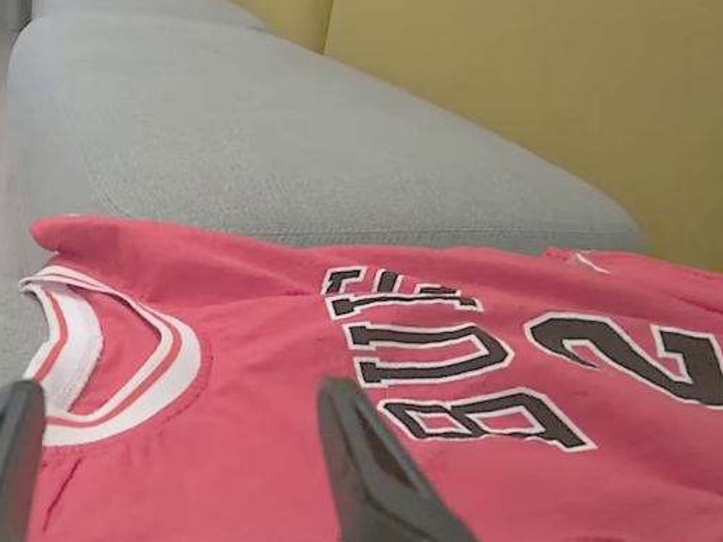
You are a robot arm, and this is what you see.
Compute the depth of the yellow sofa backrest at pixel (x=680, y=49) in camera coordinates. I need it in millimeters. 812
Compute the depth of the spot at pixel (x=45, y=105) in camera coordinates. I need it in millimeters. 822
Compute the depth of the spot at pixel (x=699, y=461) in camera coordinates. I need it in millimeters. 249
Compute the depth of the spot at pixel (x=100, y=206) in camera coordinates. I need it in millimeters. 546
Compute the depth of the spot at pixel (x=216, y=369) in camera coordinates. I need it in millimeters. 251
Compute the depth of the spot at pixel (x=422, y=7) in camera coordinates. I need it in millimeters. 1253
